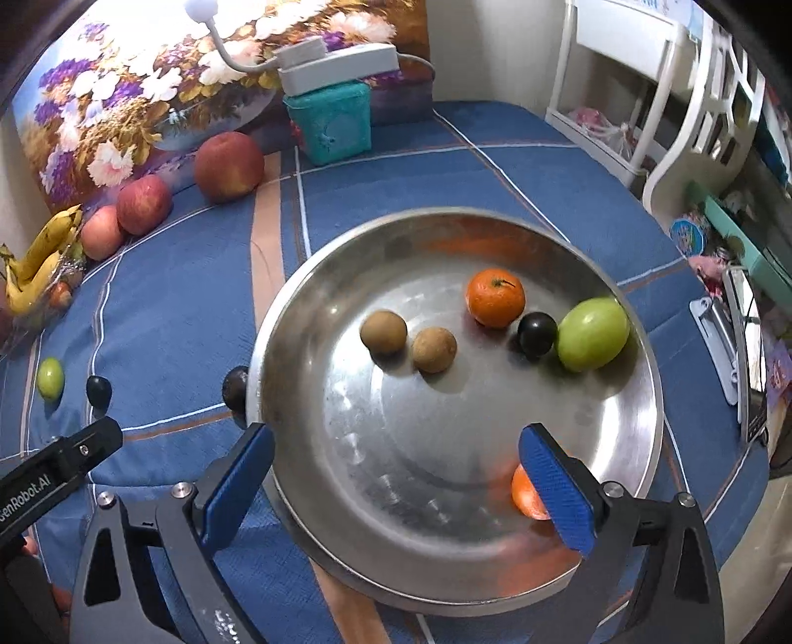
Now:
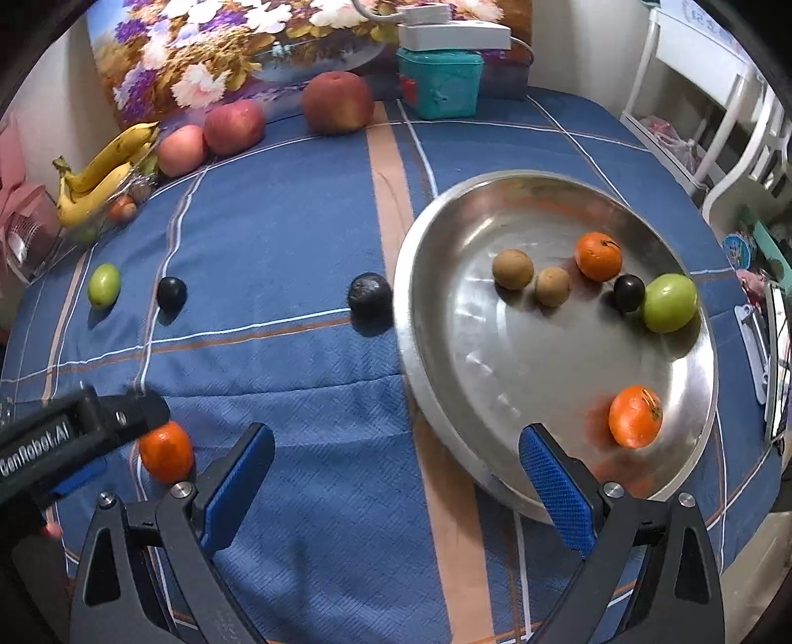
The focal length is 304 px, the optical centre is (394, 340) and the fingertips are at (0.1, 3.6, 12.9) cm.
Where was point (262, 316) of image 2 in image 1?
[165, 412]
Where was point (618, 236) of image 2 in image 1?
[523, 266]
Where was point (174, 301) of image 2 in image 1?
[101, 399]
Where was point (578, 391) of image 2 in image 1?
[476, 460]
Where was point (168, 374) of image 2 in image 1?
[107, 466]
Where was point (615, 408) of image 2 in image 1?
[515, 481]
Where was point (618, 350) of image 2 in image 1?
[529, 402]
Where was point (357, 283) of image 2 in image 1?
[227, 380]
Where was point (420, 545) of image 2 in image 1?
[321, 617]
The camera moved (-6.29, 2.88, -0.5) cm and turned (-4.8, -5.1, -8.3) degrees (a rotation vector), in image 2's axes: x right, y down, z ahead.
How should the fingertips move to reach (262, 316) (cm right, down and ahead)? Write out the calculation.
In image 1: (165, 412)
Lens distortion: too large to triangulate
Estimated depth ≈ 18.4 cm
Right of the camera ≈ -8.6 cm
Down from the camera ≈ -1.5 cm
From the fingertips = (right, down, depth) − fingertips = (-8.6, -1.5, 18.4) − (0.1, 3.6, 12.9) = (-8.7, -5.1, 5.5) cm
Would the fingertips close on that exact spot? no
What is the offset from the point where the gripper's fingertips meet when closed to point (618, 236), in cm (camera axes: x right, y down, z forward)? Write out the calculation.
In image 1: (523, 266)
Lens distortion: too large to triangulate
Estimated depth ≈ 18.4 cm
Right of the camera ≈ 17.9 cm
Down from the camera ≈ -8.3 cm
From the fingertips = (right, down, depth) − fingertips = (17.9, -8.3, 18.4) − (0.1, 3.6, 12.9) = (17.8, -11.9, 5.5) cm
Would the fingertips close on that exact spot? no
